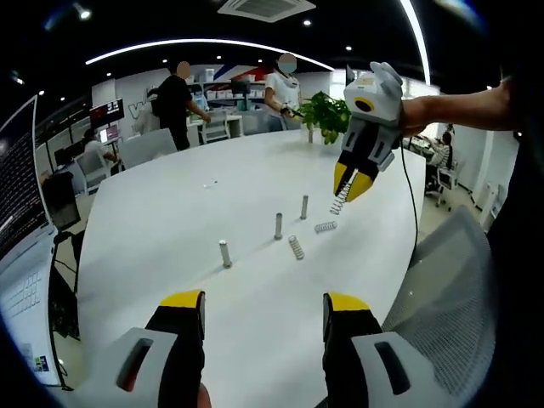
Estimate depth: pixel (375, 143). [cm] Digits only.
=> 21.0
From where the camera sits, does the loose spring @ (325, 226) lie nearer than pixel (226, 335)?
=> No.
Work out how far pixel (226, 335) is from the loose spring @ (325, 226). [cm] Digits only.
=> 29.0
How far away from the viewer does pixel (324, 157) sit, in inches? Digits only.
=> 32.3
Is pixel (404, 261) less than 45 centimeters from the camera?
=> Yes.
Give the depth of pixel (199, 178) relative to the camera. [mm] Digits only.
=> 614
